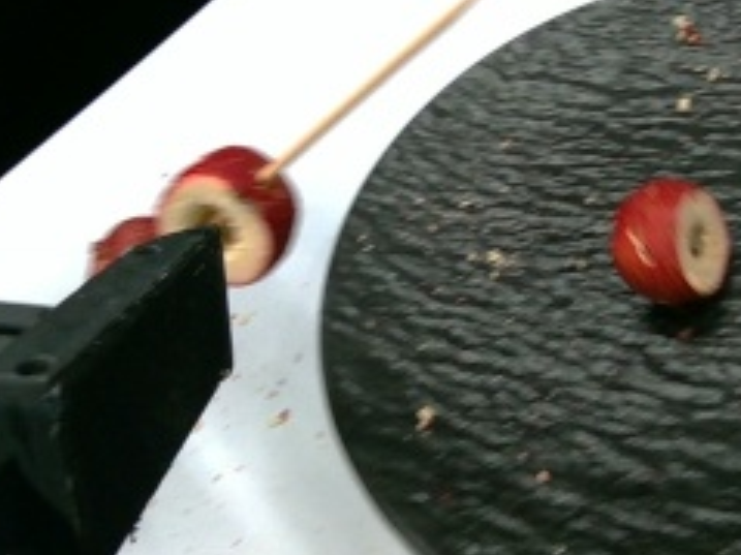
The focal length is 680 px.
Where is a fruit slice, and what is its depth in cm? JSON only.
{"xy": [671, 230], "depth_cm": 15.9}
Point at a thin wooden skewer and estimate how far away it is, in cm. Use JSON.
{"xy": [463, 4], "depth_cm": 33.9}
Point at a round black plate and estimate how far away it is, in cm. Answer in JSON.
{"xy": [590, 435], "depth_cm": 16.2}
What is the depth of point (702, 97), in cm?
21.5
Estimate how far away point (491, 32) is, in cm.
31.2
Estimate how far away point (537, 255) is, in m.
0.206
